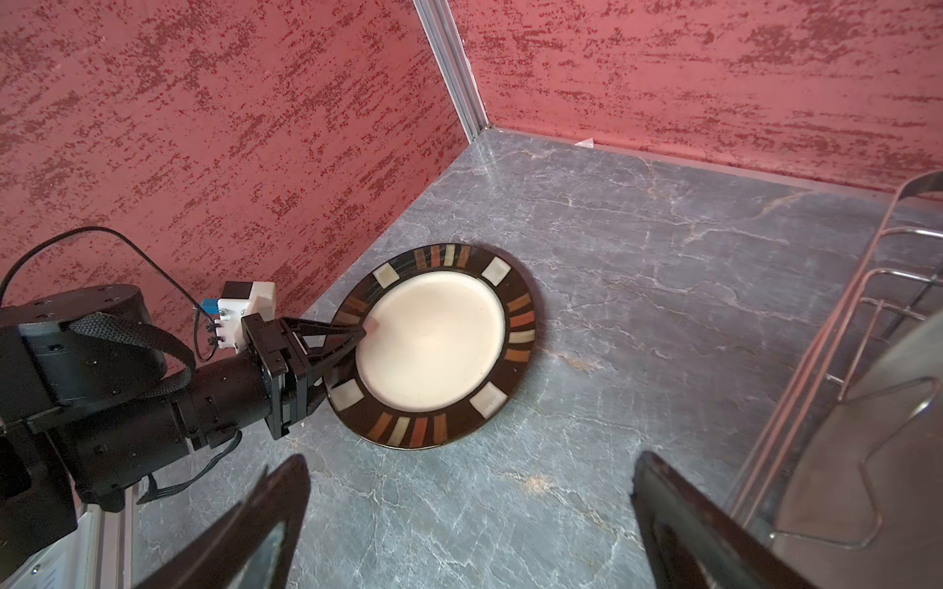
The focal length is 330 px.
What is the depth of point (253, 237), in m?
0.466
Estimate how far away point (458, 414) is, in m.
0.294
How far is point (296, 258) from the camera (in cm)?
51.6
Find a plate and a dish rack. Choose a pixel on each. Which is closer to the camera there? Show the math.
Plate: pixel (430, 375), depth ≈ 33.4 cm
Dish rack: pixel (833, 375), depth ≈ 22.6 cm
Compare the depths: 22.6 < 33.4
Closer to the camera: dish rack
